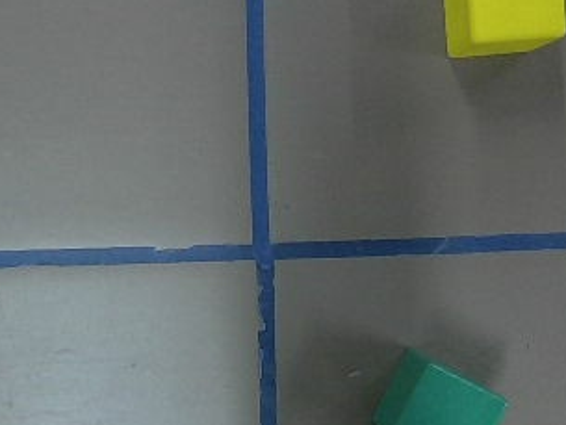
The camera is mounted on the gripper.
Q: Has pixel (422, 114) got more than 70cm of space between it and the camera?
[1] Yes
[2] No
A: 2
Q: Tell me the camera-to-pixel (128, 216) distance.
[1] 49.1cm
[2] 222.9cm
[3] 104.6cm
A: 1
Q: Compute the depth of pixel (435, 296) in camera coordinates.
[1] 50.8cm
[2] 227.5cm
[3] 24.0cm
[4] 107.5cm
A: 1
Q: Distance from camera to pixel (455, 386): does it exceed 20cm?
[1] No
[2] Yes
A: 2
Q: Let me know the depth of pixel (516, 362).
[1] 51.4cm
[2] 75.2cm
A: 1
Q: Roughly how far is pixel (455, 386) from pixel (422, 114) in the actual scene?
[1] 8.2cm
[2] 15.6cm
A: 2
